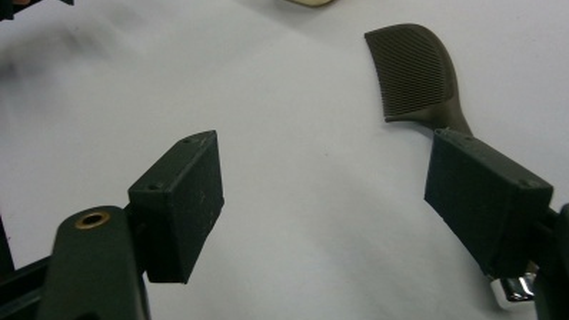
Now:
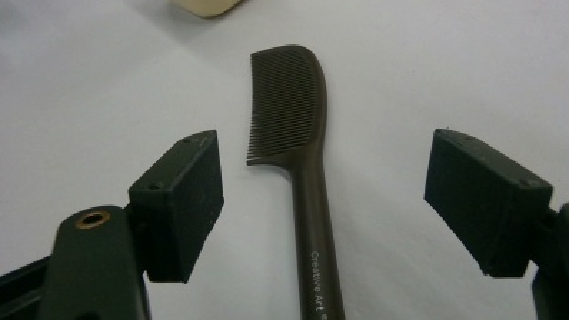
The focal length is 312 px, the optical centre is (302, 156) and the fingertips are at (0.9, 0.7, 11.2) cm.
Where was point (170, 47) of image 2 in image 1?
[283, 32]
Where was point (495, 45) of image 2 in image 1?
out of view
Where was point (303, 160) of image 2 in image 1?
[441, 116]
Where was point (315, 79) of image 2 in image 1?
[436, 50]
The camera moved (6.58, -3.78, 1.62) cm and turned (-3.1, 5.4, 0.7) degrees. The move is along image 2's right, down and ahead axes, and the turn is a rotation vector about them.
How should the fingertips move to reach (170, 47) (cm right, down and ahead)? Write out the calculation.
In image 1: (283, 32)
Lens distortion: small
With the camera's turn undone = (283, 32) rotated by (3.1, -5.4, -0.7) degrees = (251, 11)
Shift in x = 251 - 170 = 81 px
Pixels from centre = 251 - 302 = -51 px
Depth = (focal length * move right - pixels from centre * move ahead) / shift = (312 * 6.58 - (-51) * 1.62) / 81 = (2052.96 - (-82.62)) / 81 = 2135.58 / 81 = 26.4 cm
Right of the camera = (x - centre x) * depth / focal length = (170 - 302) * 26.4 / 312 = -11.2 cm
Down from the camera = (y - centre y) * depth / focal length = (47 - 156) * 26.4 / 312 = -9.2 cm
Offset = (right, down, depth) - fingertips = (-11.2, -9.2, 26.4) - (0.9, 0.7, 11.2) = (-12.1, -9.9, 15.2) cm
Between the fingers? no
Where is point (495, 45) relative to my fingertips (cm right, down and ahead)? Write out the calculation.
In image 1: out of view, so can't triangulate
Estimated depth ~ 21.5 cm
Right of the camera ~ 13.4 cm
Down from the camera ~ -7.8 cm
Offset = (right, down, depth) - fingertips = (13.4, -7.8, 21.5) - (0.9, 0.7, 11.2) = (12.5, -8.5, 10.3) cm
Between the fingers? no
